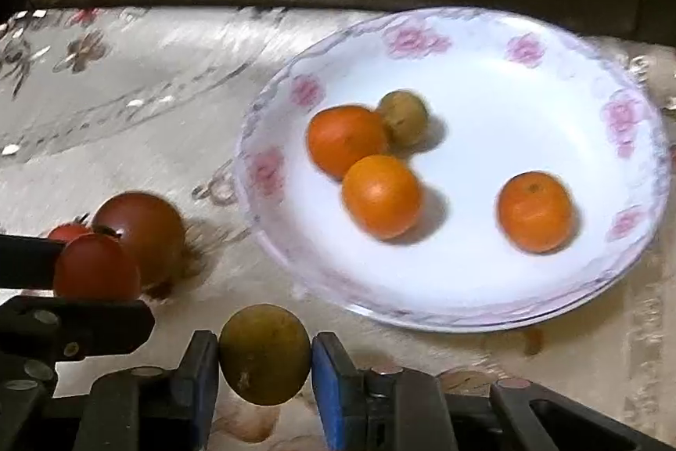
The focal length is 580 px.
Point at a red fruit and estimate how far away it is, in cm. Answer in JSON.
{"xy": [95, 266], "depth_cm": 17.6}
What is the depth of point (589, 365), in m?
0.181
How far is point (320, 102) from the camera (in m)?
0.279
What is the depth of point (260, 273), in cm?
24.4
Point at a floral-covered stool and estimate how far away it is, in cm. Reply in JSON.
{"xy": [64, 110], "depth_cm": 35.2}
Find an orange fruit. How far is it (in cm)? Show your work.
Location: (382, 192)
Endpoints: (352, 165), (412, 225)
Apparent size = sqrt((412 - 352)**2 + (225 - 165)**2) = 85 px
Actual size ~ 3.3 cm
Distance = focal length * actual size / apparent size = 580 * 3.3 / 85 = 22.5 cm
